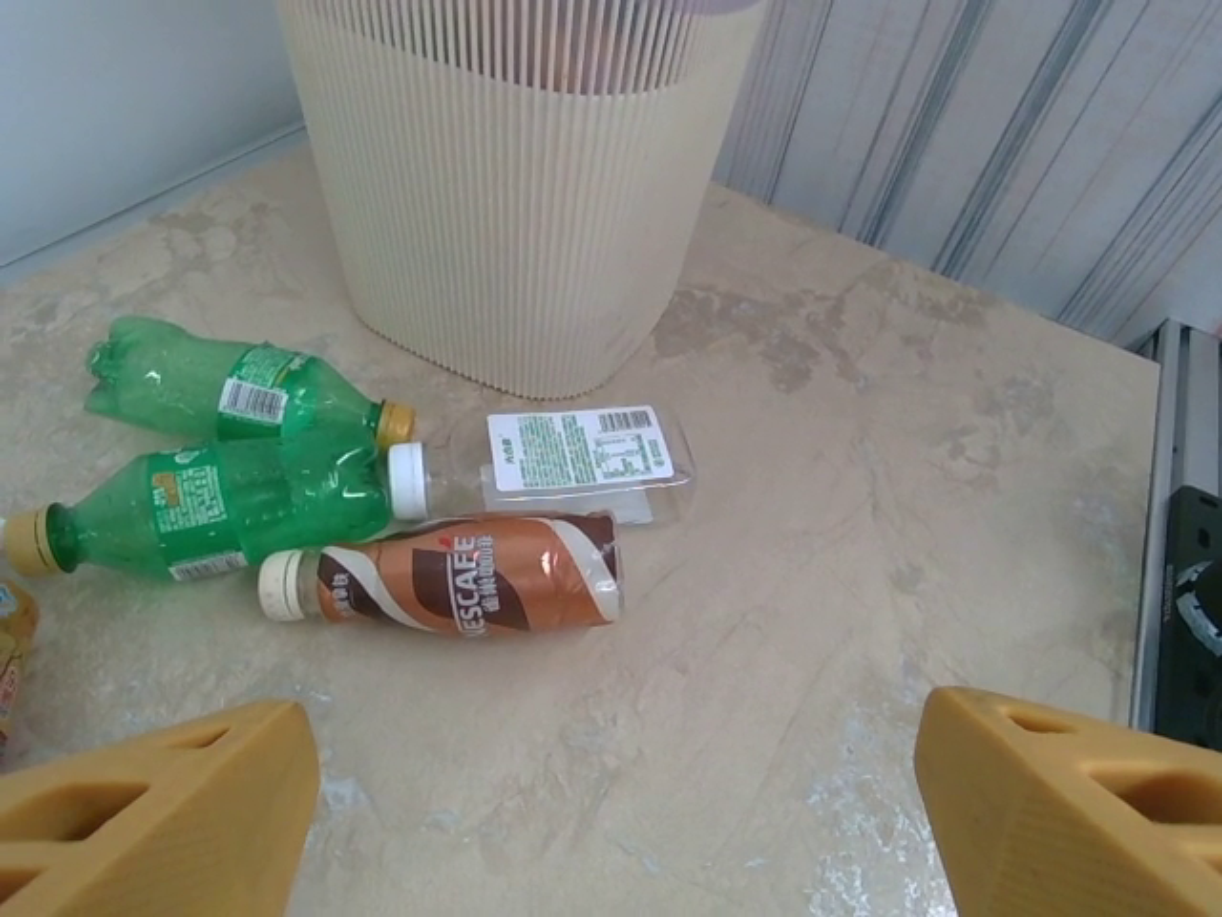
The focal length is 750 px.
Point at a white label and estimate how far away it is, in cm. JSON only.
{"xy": [608, 447], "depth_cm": 39.6}
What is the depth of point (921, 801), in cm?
33.4
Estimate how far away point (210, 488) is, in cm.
33.0
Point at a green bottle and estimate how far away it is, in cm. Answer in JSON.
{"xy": [167, 381], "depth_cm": 37.1}
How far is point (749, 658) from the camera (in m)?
0.371
